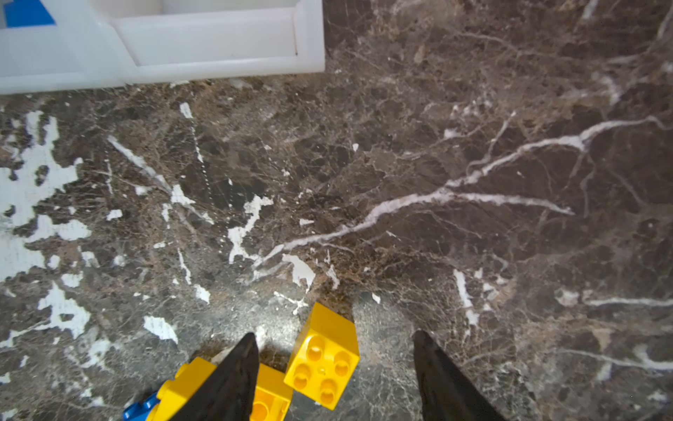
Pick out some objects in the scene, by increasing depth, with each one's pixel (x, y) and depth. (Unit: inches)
- white plastic bin: [92, 43]; 4.8 in
- yellow toy brick: [325, 355]; 5.1 in
- yellow toy brick: [172, 395]; 5.4 in
- yellow toy brick: [273, 398]; 5.8 in

